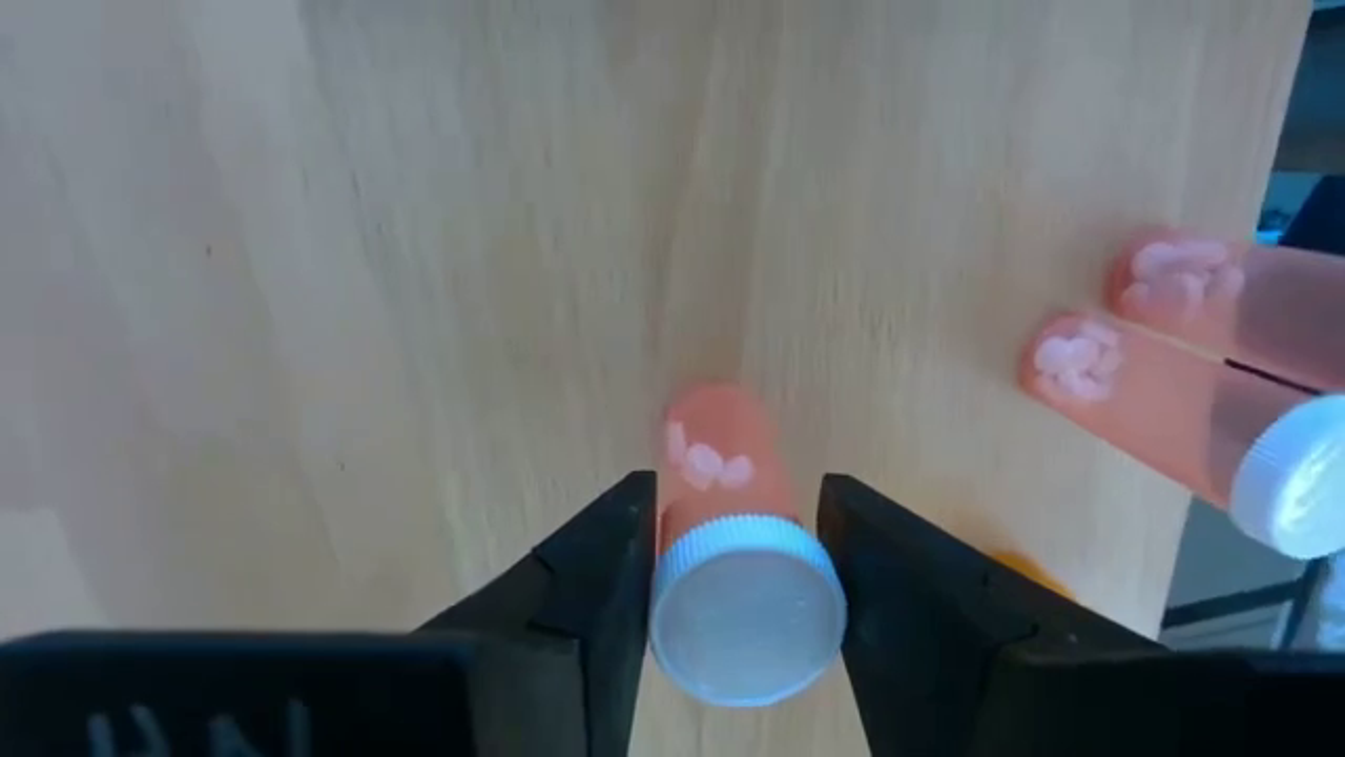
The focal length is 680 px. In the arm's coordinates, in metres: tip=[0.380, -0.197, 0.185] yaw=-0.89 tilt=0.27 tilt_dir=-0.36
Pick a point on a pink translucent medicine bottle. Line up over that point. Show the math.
Pink translucent medicine bottle: at (749, 598)
Spot straight below the gripper: (741, 502)
Gap right in the picture ~ -0.007 m
Gap up in the picture ~ -0.002 m
Picture right, in the arm's axes = (cos(yaw), sin(yaw)) = (cos(-0.89), sin(-0.89)) = (0.629, -0.777)
Picture up, in the arm's axes = (-sin(yaw), cos(yaw)) = (0.777, 0.629)
Move = gap right * picture right + gap up * picture up = -0.007 * (0.629, -0.777) + (-0.002) * (0.777, 0.629) = (-0.006, 0.004) m
Goal = tip + move = (0.380, -0.197) + (-0.006, 0.004) = (0.374, -0.193) m
Distance to move = sqrt((-0.006)**2 + 0.004**2) = 0.007 m
Already lined up (within 0.02 m)? 0.007 < 0.02, so yes
